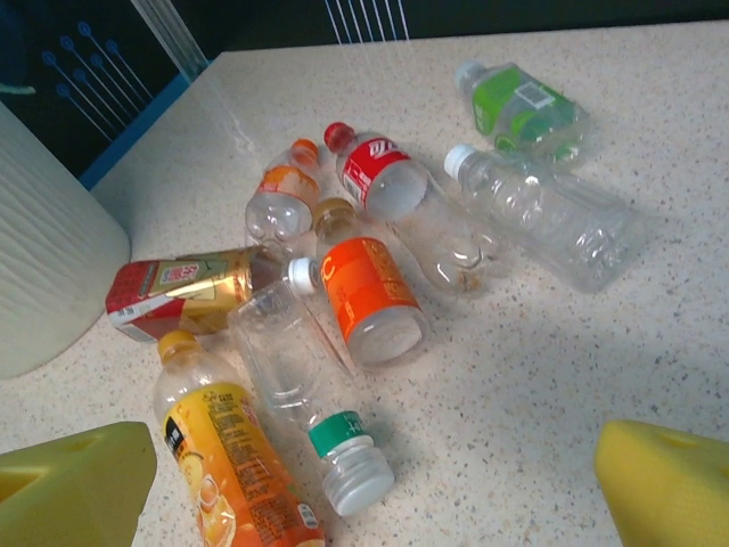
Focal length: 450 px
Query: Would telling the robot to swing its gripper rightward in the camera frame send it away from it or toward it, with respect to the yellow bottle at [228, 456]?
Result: Away from it
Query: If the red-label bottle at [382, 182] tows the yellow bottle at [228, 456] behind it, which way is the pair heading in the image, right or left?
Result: Right
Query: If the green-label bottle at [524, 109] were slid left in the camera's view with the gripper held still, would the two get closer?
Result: Yes
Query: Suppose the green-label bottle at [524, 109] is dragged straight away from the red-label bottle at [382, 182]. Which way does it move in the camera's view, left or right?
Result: Right
